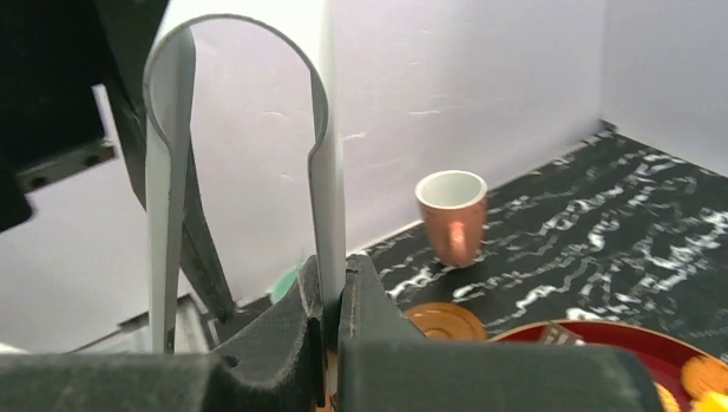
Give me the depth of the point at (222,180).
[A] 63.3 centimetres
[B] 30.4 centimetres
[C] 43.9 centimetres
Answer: [A] 63.3 centimetres
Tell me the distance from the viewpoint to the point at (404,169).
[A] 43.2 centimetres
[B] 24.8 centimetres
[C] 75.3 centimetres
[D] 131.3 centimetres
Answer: [C] 75.3 centimetres
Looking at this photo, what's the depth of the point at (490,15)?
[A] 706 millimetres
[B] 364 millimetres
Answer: [A] 706 millimetres
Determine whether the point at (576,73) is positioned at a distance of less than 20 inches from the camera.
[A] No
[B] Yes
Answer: [A] No
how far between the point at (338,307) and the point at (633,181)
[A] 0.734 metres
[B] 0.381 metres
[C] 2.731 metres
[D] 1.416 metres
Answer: [A] 0.734 metres
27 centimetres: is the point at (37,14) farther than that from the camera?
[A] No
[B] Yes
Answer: [A] No
